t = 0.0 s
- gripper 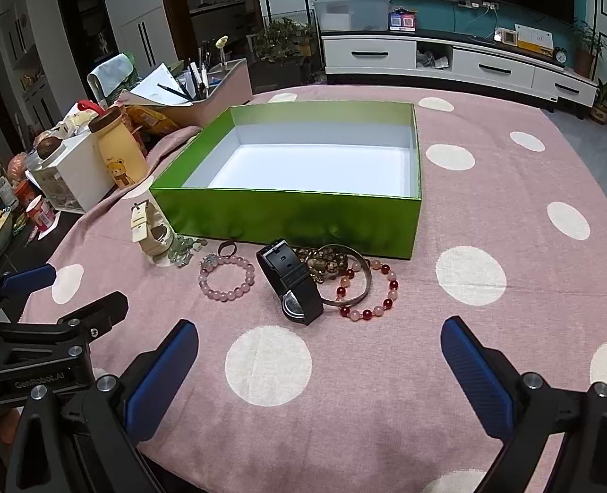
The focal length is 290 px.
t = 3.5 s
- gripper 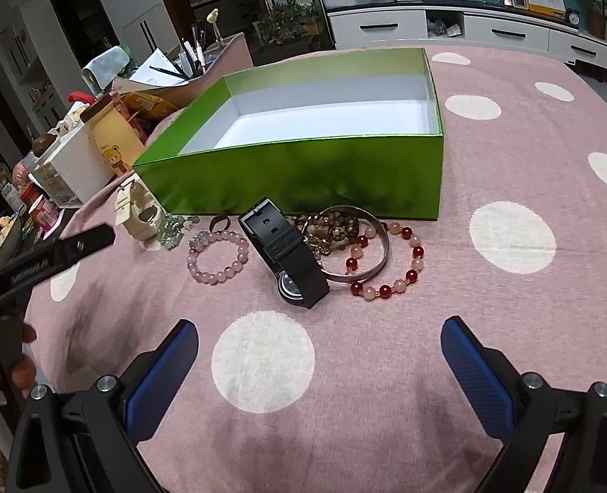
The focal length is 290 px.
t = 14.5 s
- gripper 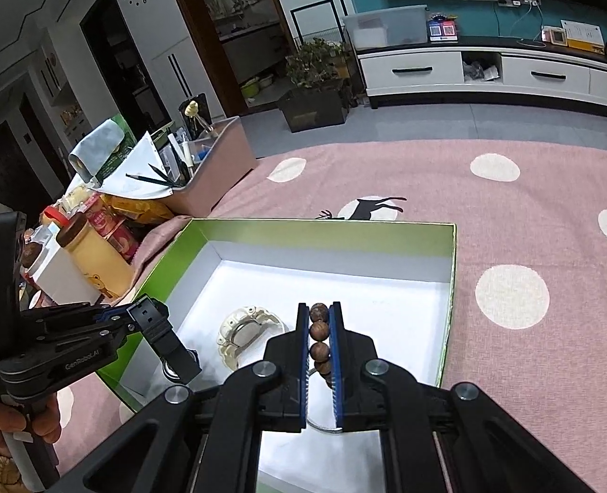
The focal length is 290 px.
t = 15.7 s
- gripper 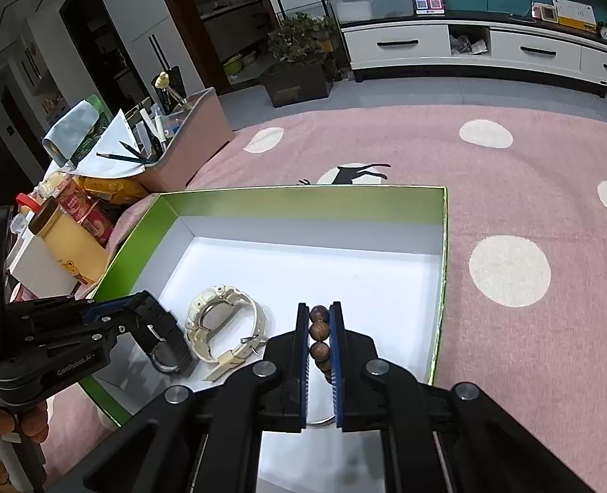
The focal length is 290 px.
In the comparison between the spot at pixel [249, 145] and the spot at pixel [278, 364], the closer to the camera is the spot at pixel [278, 364].
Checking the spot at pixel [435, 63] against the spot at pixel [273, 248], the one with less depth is the spot at pixel [273, 248].
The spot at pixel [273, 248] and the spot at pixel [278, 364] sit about 20.3 cm from each other.
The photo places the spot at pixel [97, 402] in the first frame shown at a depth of 5.7 cm.
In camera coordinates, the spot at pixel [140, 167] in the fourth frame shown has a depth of 39.2 cm.
